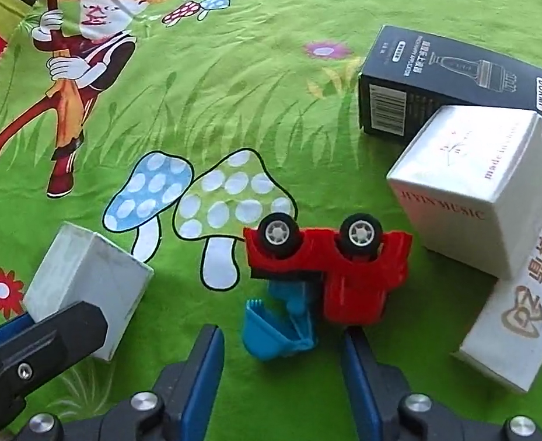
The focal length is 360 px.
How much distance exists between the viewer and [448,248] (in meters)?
0.12

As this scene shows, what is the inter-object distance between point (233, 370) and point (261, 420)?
0.076ft

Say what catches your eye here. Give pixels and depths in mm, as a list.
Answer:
- white Jeyin Music box (470, 192): 85 mm
- flat dental box (528, 298): 98 mm
- overturned red toy truck (336, 261): 106 mm
- black carton (459, 81): 115 mm

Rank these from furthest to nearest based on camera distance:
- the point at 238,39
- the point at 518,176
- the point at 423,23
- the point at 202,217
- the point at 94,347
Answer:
the point at 238,39
the point at 423,23
the point at 202,217
the point at 94,347
the point at 518,176

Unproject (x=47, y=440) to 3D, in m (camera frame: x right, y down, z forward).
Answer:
(-0.048, 0.046, 0.054)

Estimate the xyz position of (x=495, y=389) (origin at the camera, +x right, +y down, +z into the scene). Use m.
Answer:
(0.082, 0.061, 0.102)

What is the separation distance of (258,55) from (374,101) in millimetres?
101

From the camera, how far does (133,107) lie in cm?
21.9

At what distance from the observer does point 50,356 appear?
9.6cm

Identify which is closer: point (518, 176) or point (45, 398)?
point (518, 176)

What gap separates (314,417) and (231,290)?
0.06 metres

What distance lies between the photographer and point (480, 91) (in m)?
0.11

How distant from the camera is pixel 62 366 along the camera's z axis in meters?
0.10

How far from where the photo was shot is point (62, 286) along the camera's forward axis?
116 millimetres

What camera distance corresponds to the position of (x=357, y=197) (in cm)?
14.9

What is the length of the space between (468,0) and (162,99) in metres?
0.22

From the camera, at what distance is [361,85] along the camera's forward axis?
13.2cm

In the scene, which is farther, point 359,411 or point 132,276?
point 132,276
